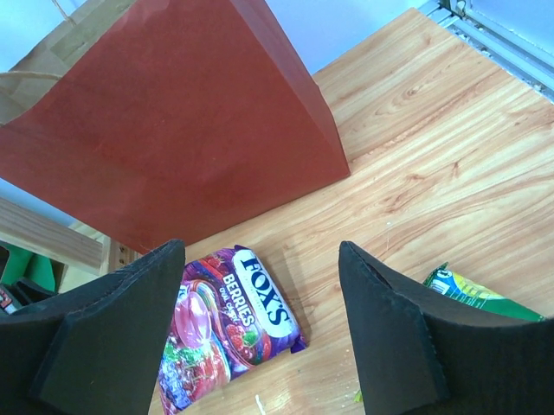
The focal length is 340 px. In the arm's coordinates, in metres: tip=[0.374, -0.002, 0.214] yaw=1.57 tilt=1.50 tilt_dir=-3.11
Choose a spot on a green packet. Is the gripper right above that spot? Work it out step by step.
Green packet: pixel (467, 290)
Spot straight below the gripper: (383, 344)
Gap right in the image: about 0.077 m
Gap up in the image: about 0.026 m
Image right, in the arm's axes = (cos(yaw), sin(yaw)) = (cos(1.57), sin(1.57)) = (0.001, 1.000)
Image up, in the arm's axes = (-sin(yaw), cos(yaw)) = (-1.000, 0.001)
Move = gap right * image right + gap up * image up = 0.077 * (0.001, 1.000) + 0.026 * (-1.000, 0.001) = (-0.026, 0.077) m
New position = tip + move = (0.374, -0.002) + (-0.026, 0.077) = (0.348, 0.075) m
Distance to move = sqrt((-0.026)^2 + 0.077^2) = 0.081 m
Lined up (within 0.02 m)? 0.081 >= 0.02, so no
